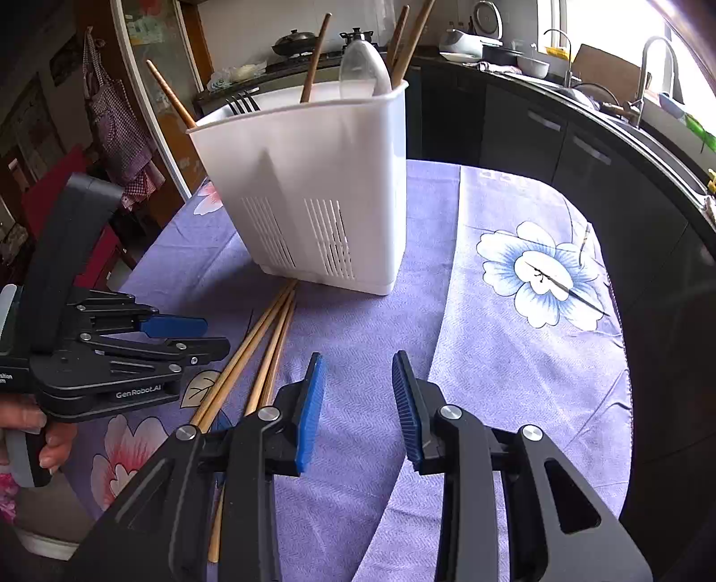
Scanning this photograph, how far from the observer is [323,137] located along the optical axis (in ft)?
0.408

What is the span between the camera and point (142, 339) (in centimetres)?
23.6

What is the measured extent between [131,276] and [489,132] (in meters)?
1.156

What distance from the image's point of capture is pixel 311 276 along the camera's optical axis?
0.797 ft

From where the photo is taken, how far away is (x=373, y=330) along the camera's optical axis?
21.6 cm

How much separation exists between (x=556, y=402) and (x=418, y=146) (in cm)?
182.4

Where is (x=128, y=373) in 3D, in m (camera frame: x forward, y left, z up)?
(0.097, 0.111, -0.038)

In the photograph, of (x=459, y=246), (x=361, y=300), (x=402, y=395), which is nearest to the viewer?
(x=402, y=395)

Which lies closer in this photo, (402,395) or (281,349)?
(402,395)

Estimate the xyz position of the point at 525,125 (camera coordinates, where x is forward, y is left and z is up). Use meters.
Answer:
(0.618, -0.530, 0.531)

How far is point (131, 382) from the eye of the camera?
90mm

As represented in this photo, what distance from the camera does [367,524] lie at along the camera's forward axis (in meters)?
0.130

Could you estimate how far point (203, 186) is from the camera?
0.444 m

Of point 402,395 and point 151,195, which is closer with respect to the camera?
point 402,395

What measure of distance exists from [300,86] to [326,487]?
0.911 feet

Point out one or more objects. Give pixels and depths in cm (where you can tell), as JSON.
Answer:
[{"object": "table", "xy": [515, 366], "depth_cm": 17.9}, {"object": "holder", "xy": [321, 188], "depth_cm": 15.5}, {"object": "sink", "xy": [659, 148]}, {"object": "loose chopsticks", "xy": [268, 358], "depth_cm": 20.8}]

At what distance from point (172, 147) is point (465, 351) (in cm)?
149.6

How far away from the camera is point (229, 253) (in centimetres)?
29.6
